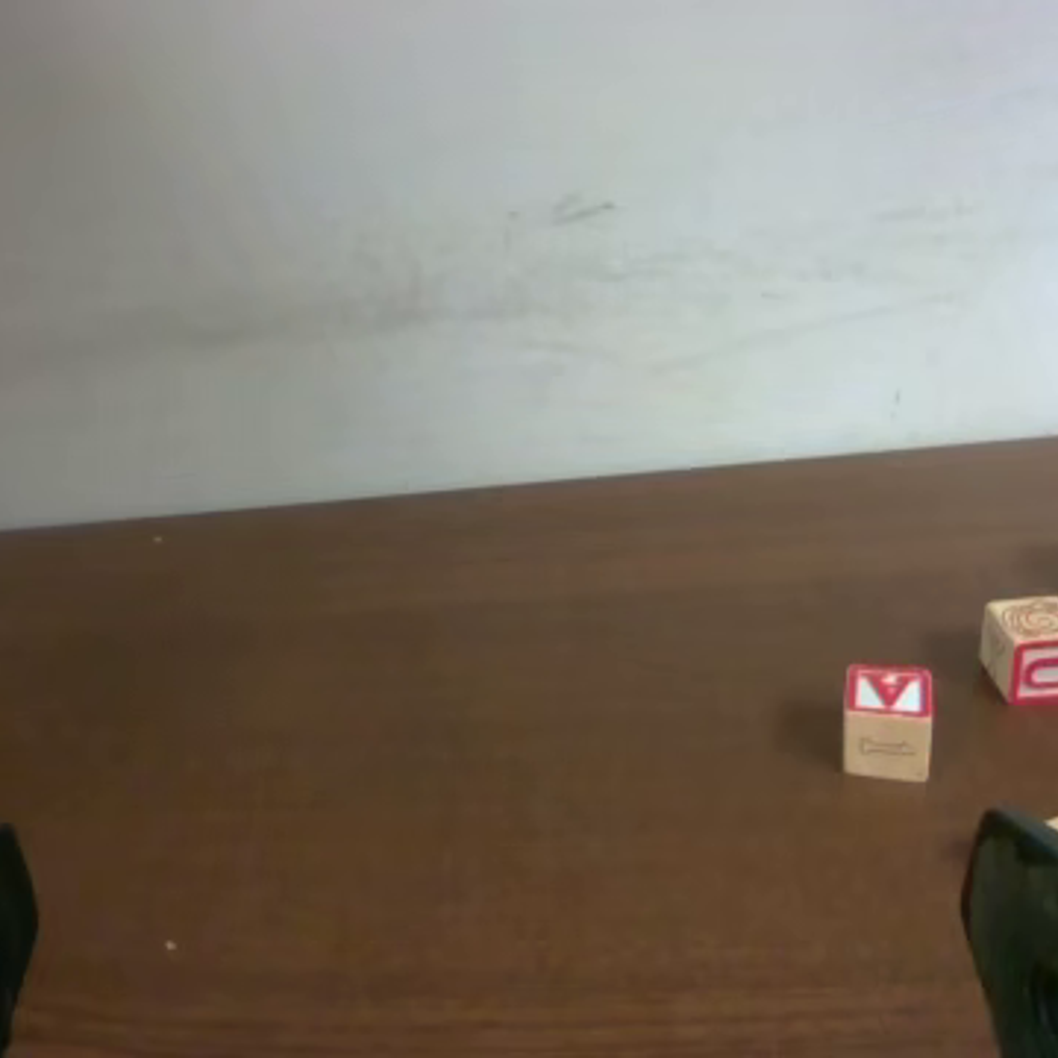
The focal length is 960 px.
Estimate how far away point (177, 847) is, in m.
0.382
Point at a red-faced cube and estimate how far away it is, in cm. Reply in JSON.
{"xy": [1035, 636], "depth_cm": 37.0}
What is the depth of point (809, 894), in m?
0.317
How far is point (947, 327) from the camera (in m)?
0.574
